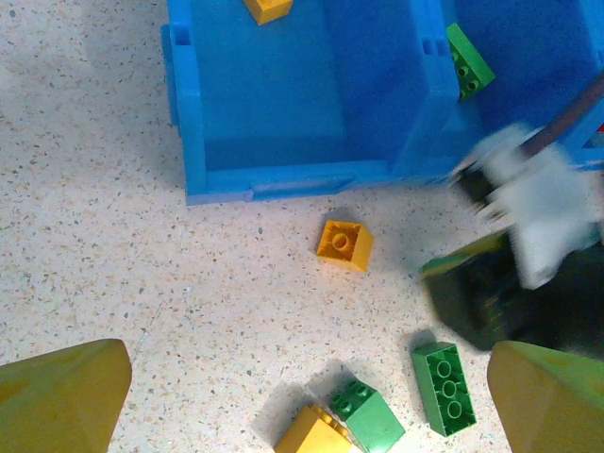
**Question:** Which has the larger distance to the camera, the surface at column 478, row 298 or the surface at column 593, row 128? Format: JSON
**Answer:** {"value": "surface at column 593, row 128"}

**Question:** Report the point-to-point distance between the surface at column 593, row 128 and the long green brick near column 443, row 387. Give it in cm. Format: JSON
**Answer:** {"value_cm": 23.3}

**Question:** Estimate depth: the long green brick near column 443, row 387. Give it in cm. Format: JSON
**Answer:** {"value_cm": 28.8}

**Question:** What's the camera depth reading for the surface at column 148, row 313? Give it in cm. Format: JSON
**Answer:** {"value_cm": 25.4}

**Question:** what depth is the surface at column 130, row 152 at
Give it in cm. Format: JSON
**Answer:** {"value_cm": 26.7}

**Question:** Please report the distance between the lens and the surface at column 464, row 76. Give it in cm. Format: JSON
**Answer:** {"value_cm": 34.1}

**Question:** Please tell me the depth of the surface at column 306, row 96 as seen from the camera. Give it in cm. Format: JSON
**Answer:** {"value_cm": 31.2}

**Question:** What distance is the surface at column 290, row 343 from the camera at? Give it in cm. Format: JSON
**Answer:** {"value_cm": 27.9}

